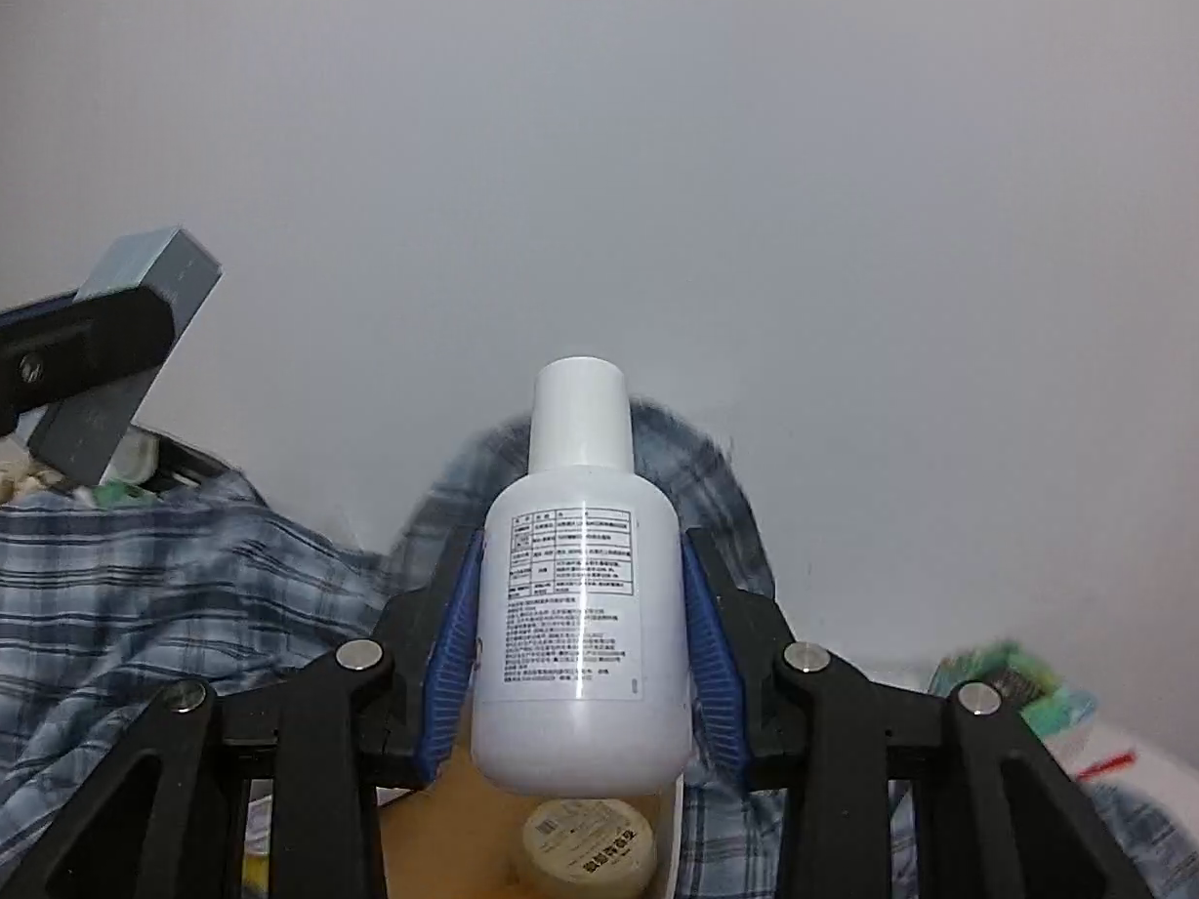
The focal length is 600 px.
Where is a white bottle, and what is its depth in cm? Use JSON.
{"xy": [584, 663], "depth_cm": 8.8}
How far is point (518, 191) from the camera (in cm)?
48.8
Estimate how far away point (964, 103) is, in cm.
39.1
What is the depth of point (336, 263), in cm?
53.4
